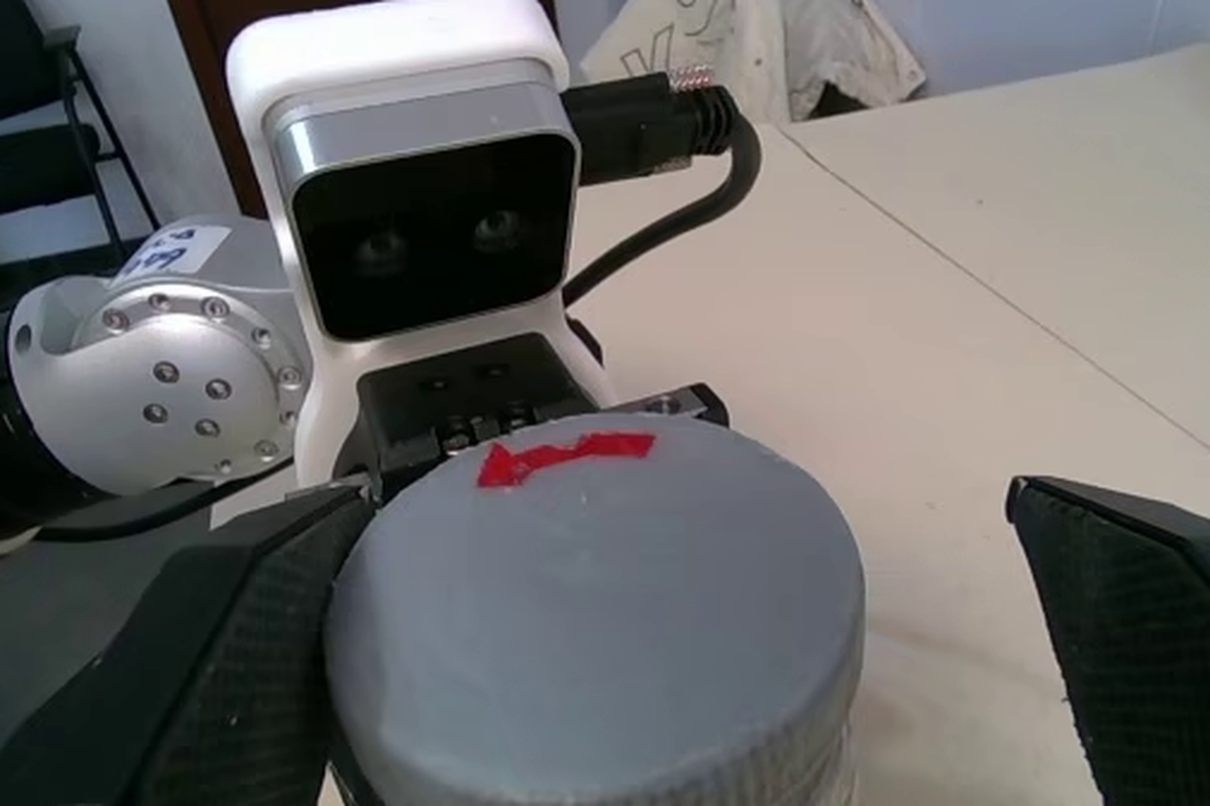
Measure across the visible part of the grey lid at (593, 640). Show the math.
Physical span ≈ 4.7 cm
Edge pixels: (326, 640), (859, 640)
Span in pixels = 859 - 326 = 533 px
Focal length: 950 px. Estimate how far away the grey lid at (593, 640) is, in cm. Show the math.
Depth = focal length * physical span / span in pixels = 950 * 4.7 / 533 = 8.4 cm
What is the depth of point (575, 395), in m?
0.158
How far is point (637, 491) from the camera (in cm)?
9.3
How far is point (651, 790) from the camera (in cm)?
6.9
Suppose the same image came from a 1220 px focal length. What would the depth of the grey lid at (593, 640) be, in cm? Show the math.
Depth = focal length * physical span / span in pixels = 1220 * 4.7 / 533 = 10.8 cm
